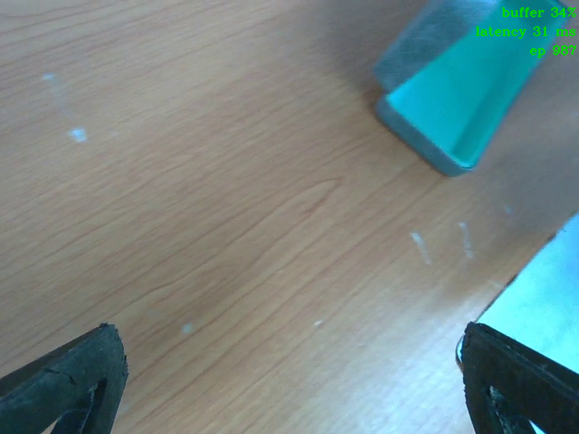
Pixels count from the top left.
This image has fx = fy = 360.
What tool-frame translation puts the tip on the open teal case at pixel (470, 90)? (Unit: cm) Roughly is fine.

right: 12 cm, then up: 5 cm, then forward: 17 cm

